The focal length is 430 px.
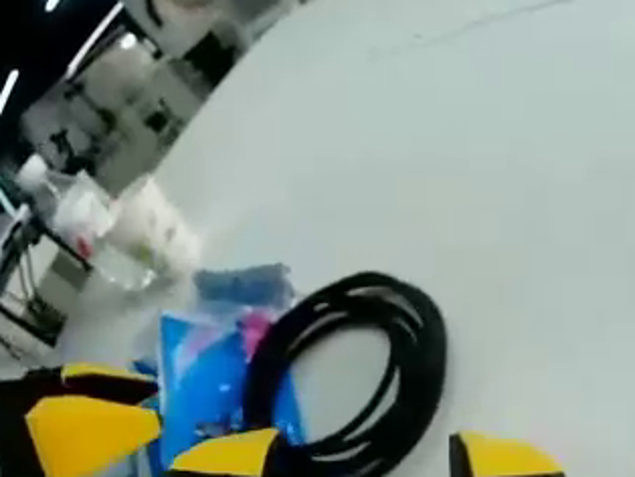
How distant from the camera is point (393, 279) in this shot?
201mm

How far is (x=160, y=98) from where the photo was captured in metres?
3.882

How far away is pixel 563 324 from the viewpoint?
5.76 inches

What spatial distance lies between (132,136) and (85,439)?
15.033ft

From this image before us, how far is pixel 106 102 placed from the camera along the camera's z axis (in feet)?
13.422

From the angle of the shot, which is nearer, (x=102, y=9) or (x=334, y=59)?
(x=334, y=59)

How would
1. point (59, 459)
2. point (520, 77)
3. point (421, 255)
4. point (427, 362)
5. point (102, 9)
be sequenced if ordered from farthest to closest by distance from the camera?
point (102, 9), point (520, 77), point (421, 255), point (427, 362), point (59, 459)

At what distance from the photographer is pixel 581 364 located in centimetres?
13.2

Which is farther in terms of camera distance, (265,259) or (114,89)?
(114,89)

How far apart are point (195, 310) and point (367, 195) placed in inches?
5.76

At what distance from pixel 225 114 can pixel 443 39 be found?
404 millimetres

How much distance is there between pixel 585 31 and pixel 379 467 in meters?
0.321

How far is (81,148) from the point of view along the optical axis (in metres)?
4.177

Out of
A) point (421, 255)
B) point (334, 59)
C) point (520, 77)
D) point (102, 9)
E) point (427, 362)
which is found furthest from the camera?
point (102, 9)

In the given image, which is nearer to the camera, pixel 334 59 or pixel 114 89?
pixel 334 59

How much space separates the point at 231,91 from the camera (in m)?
0.768

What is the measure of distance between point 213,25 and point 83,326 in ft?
9.391

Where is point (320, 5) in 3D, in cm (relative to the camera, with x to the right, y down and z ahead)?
(-0.2, -53.9, 88.7)

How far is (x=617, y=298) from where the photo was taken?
0.136 meters

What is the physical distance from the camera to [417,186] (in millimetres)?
257

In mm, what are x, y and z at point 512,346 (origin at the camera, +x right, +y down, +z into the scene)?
(78, 44, 156)

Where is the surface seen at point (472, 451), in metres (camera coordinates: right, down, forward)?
(0.036, 0.051, 0.088)

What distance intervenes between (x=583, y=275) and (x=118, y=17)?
192.87 inches
